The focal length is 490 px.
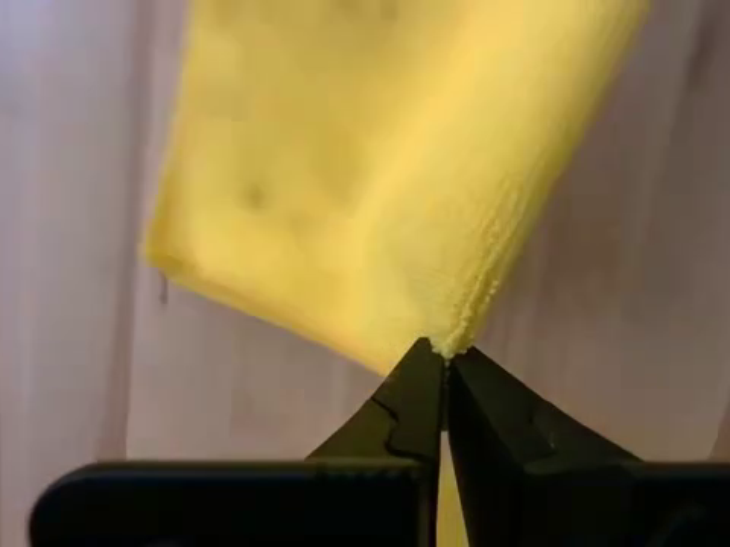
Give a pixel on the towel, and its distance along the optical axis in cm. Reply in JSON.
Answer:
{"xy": [371, 167], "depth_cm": 16.3}

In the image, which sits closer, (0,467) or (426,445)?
(426,445)

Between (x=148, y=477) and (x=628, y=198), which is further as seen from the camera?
(x=628, y=198)

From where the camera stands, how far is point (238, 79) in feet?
0.55

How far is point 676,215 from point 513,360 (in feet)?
0.24

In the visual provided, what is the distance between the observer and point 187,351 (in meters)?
0.19

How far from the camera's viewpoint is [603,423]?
0.17m

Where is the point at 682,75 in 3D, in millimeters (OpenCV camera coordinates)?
(98, -61, 143)

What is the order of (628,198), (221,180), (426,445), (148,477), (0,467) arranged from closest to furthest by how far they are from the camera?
1. (148,477)
2. (426,445)
3. (628,198)
4. (221,180)
5. (0,467)

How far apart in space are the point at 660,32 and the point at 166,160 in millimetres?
166

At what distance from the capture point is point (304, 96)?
0.17 metres

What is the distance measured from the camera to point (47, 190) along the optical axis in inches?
7.46

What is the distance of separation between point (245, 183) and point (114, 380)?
0.10 m

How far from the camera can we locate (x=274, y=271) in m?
0.18

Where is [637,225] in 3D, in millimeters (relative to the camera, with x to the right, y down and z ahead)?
(89, -16, 154)

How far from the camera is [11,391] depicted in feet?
0.69

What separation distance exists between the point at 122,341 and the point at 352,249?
0.10 metres

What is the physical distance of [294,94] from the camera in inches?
6.53
